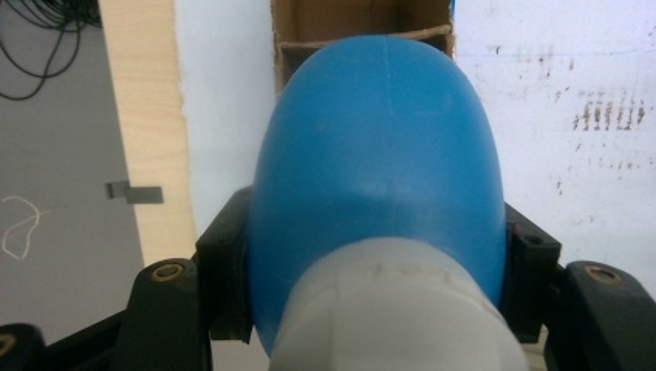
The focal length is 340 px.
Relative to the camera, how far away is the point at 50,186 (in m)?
1.097

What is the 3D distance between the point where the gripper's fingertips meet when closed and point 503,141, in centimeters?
30.8

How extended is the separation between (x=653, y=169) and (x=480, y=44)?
241 millimetres

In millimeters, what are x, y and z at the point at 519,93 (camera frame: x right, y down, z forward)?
(198, -95, 344)

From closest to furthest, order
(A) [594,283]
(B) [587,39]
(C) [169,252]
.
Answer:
(A) [594,283]
(B) [587,39]
(C) [169,252]

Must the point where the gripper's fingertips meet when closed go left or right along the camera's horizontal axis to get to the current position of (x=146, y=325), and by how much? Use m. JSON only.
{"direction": "left", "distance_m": 0.041}

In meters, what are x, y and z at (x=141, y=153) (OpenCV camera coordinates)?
(-0.218, -0.037, 0.391)

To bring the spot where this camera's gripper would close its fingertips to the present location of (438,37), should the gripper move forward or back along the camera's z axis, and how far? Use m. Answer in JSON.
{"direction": "forward", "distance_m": 0.072}

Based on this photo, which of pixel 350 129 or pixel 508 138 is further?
pixel 508 138

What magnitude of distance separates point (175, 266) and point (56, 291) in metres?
1.523

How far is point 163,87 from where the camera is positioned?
1.211 feet

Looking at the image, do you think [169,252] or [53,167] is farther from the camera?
[53,167]

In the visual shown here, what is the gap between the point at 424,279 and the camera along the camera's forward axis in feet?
0.179

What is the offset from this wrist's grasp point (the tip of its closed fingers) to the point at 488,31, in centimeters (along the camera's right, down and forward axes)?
(14.8, -15.9, 21.6)

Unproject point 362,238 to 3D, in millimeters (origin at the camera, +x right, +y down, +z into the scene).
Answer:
(7, 11, 69)

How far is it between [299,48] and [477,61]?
0.230 metres

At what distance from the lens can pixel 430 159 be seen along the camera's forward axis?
71 mm

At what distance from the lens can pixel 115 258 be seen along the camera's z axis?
1172mm

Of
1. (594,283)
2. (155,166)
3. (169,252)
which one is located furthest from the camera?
(169,252)

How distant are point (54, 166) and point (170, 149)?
98.8cm

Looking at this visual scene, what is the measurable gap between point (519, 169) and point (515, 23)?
14.9cm

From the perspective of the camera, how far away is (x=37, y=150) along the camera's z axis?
1.069m

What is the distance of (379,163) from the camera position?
2.74 inches

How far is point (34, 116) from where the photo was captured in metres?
1.043

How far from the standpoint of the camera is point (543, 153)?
360mm

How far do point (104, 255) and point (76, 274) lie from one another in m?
0.135
